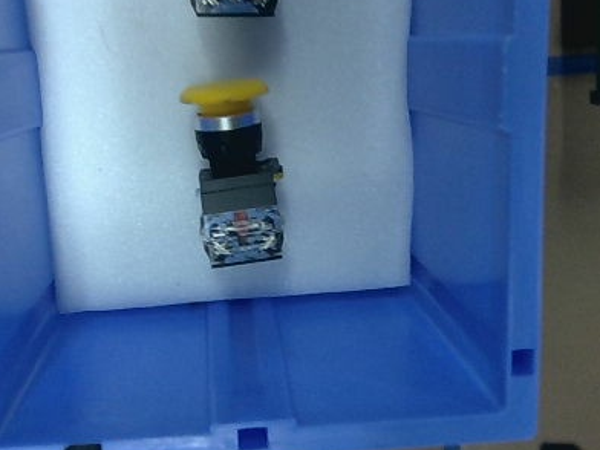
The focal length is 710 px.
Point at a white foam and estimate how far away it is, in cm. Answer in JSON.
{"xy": [120, 40], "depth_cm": 32.2}
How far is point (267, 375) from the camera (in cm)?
28.1
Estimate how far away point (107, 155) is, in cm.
33.2
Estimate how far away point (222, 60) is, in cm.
32.7
